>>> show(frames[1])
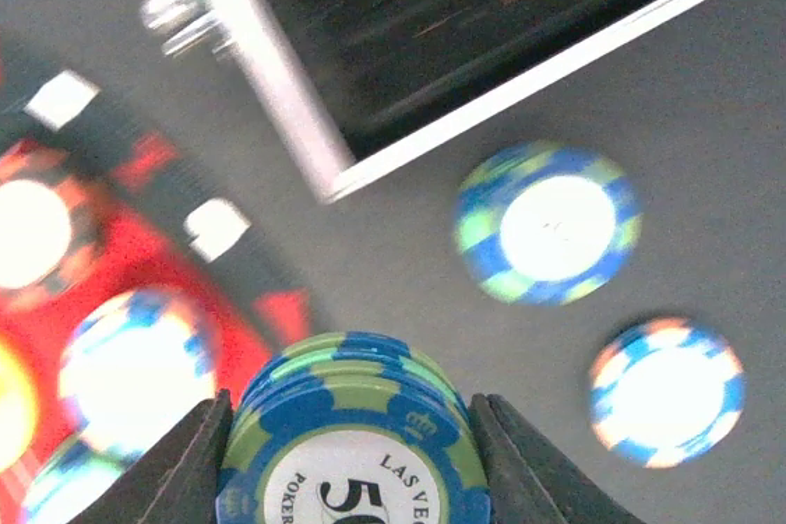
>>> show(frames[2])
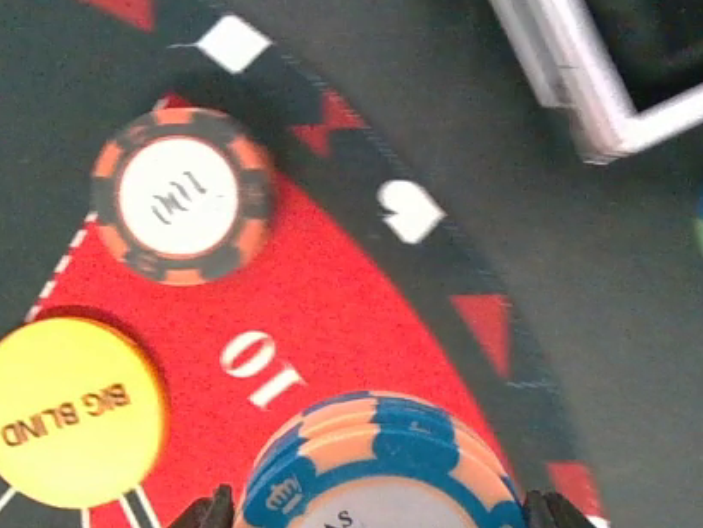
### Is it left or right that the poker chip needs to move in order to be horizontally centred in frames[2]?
Right

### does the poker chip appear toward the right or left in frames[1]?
Right

